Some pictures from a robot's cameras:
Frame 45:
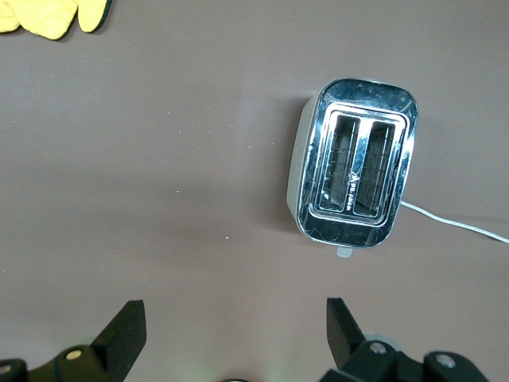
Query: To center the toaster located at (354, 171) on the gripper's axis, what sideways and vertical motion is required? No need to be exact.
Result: Right by 6 in; up by 2 in
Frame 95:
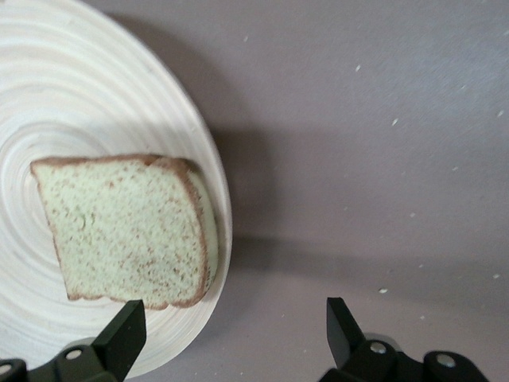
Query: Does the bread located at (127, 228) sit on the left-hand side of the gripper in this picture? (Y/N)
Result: Y
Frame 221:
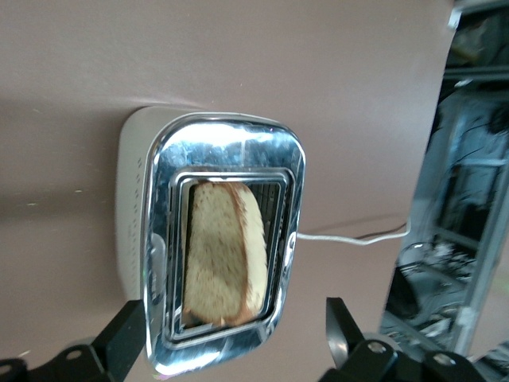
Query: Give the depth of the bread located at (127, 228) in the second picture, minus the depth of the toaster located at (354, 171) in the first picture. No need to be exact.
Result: -9 in
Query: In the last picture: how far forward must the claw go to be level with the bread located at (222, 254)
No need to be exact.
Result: 3 in
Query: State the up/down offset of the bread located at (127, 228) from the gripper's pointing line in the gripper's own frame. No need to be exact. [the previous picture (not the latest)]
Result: Up by 1 in
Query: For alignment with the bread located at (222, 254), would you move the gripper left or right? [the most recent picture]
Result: Left
